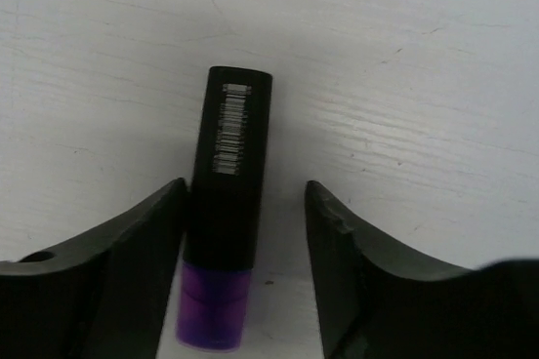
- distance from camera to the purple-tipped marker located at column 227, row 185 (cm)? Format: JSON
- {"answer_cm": 13.6}
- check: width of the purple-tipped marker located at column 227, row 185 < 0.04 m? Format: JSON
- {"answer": true}
